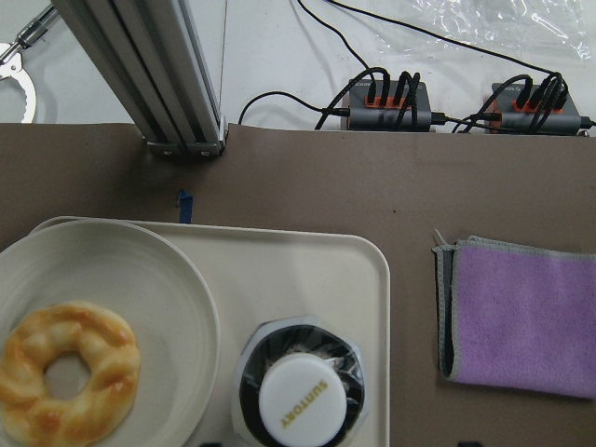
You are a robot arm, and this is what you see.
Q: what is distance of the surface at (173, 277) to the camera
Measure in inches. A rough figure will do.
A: Roughly 14 inches.
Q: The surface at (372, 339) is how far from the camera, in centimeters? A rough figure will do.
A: Approximately 36 centimeters.
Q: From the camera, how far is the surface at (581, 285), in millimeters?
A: Approximately 359 millimeters.
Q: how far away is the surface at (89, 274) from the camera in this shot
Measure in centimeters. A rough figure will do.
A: Somewhere near 35 centimeters.
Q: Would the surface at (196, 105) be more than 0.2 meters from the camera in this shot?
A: yes
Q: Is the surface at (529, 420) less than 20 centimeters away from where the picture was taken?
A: no
